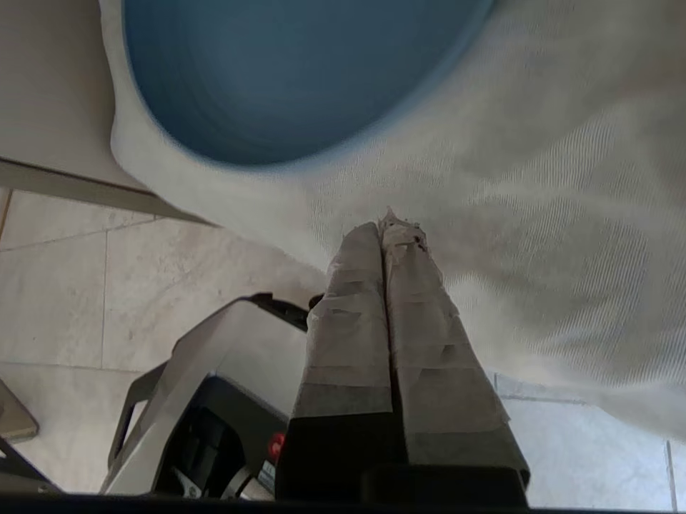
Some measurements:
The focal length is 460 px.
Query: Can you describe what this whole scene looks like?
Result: A gripper with two fingers wrapped in pale tape points toward a surface covered with a whitish cloth, where a round blue dish sits partly out of frame. Below, on a floor of light tiles, there is a grey and black container with some items inside. The lighting is rather dim.
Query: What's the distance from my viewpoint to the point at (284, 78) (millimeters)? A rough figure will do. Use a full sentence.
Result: The point at (284, 78) has a depth from the camera of 211 mm.
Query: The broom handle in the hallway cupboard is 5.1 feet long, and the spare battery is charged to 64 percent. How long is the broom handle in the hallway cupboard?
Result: The broom handle is 5.1 feet long.
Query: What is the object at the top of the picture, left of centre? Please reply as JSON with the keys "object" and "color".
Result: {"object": "round dish or bowl", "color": "blue"}
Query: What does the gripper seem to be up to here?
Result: It seems to be hovering over the cloth-covered surface near the dish, perhaps about to pick something up or put something down, though its exact task isn't clear.
